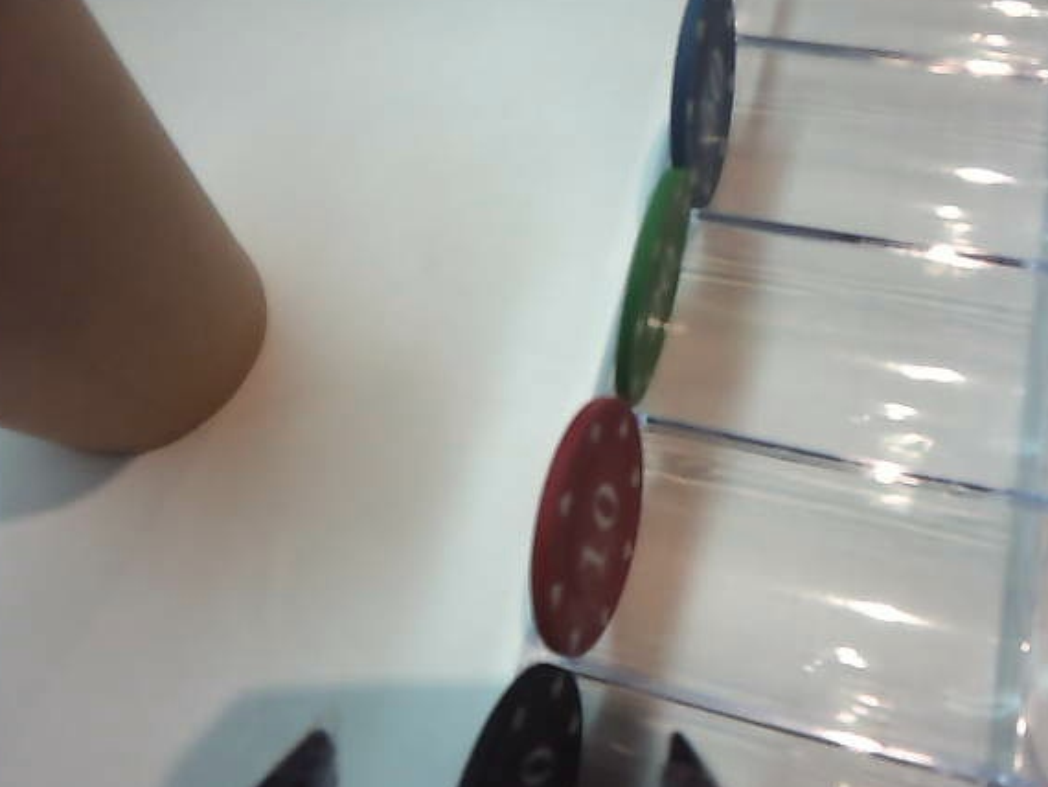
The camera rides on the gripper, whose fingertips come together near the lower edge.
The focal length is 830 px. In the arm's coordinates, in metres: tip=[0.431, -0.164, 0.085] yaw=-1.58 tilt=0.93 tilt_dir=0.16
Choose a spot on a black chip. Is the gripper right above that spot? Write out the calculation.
Black chip: pixel (515, 775)
Where the gripper would land: (504, 765)
Error right in the picture: about 0.000 m
Error up in the picture: about -0.001 m
Picture right, in the arm's axes = (cos(yaw), sin(yaw)) = (cos(-1.58), sin(-1.58)) = (-0.009, -1.000)
Picture up, in the arm's axes = (-sin(yaw), cos(yaw)) = (1.000, -0.009)
Move = error right * picture right + error up * picture up = 0.000 * (-0.009, -1.000) + (-0.001) * (1.000, -0.009) = (-0.001, 0.000) m
Goal = tip + move = (0.431, -0.164) + (-0.001, 0.000) = (0.430, -0.164) m
Distance to move = sqrt((-0.001)^2 + 0.000^2) = 0.001 m
Lined up (within 0.02 m)? 0.001 < 0.02, so yes
